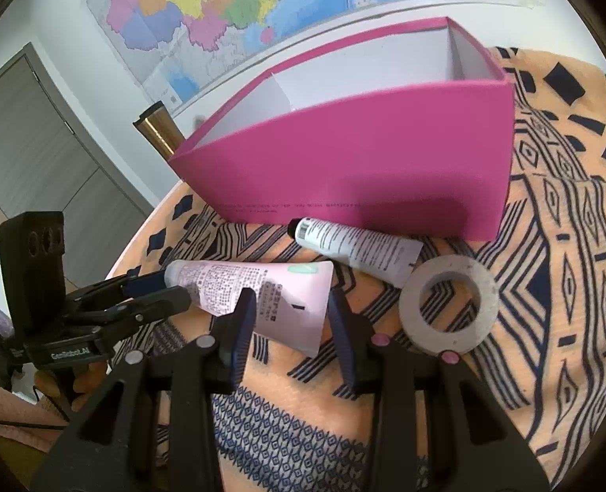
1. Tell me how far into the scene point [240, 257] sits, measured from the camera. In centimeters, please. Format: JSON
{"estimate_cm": 23.2}
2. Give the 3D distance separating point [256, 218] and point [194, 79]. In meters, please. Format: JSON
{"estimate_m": 0.474}
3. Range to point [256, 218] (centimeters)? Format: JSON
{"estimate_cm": 24.2}
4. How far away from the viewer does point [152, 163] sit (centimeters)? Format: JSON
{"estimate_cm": 92.5}
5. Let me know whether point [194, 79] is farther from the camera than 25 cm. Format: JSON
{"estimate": true}
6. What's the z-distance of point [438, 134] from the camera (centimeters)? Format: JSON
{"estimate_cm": 8.8}
